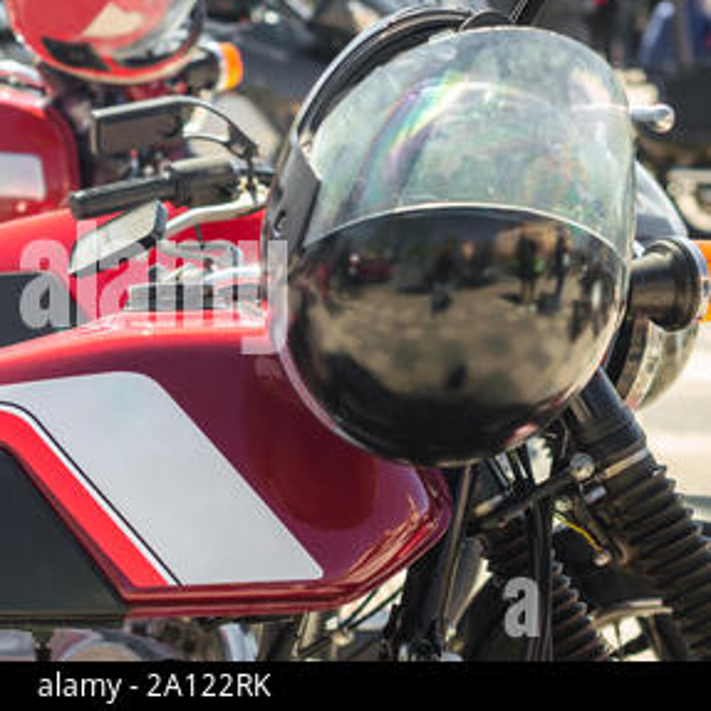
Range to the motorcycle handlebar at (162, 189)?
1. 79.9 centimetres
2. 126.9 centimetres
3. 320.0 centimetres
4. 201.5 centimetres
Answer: 4
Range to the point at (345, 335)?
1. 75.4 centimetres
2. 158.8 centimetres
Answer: 2
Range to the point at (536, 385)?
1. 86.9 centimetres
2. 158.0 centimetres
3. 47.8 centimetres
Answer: 2
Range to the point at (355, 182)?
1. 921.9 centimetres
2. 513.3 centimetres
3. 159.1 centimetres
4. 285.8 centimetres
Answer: 3
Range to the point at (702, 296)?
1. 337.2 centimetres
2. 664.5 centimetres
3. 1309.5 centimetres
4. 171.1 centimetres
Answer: 4
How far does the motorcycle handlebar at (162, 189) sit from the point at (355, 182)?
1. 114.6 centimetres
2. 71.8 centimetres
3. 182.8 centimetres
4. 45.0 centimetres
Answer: 4
